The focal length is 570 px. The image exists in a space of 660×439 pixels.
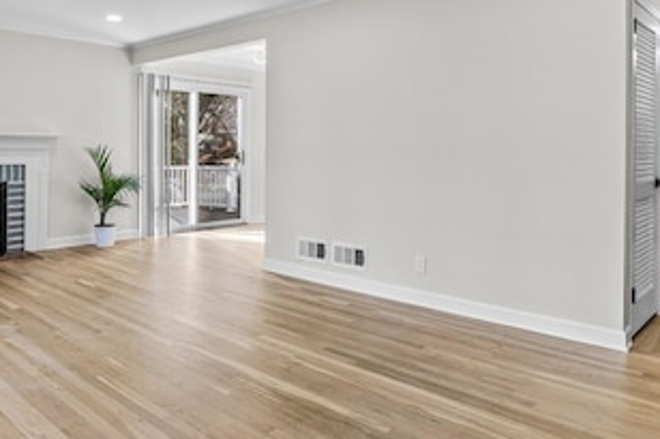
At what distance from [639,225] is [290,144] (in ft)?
9.33

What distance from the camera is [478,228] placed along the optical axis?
4.12 meters

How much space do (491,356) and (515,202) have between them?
1078mm

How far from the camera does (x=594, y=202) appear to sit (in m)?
3.64

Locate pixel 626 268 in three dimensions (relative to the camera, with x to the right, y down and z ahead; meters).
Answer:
(1.75, 0.27, 3.59)

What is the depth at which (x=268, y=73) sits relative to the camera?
209 inches

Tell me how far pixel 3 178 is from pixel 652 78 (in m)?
6.18

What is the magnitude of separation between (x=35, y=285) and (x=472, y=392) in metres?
3.72

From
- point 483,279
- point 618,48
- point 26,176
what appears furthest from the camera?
point 26,176

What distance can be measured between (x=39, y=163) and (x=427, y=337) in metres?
4.84

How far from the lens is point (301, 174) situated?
522 centimetres

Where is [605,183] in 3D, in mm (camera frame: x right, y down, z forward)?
(1653, -245, 3588)

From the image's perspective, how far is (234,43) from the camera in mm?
5656

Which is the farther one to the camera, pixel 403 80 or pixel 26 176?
pixel 26 176

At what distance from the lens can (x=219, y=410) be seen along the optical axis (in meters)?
2.65

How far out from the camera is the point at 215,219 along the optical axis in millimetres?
8729

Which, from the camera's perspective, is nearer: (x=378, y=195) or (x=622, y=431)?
(x=622, y=431)

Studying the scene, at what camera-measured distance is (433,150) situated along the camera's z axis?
4300 mm

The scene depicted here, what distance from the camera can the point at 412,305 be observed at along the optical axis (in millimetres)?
4486

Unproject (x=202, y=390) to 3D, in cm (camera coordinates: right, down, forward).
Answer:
(-64, 82, 283)

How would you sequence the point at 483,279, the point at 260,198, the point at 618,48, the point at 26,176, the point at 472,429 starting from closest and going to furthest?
1. the point at 472,429
2. the point at 618,48
3. the point at 483,279
4. the point at 26,176
5. the point at 260,198

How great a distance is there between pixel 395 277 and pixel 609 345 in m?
1.54

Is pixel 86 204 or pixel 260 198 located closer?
pixel 86 204
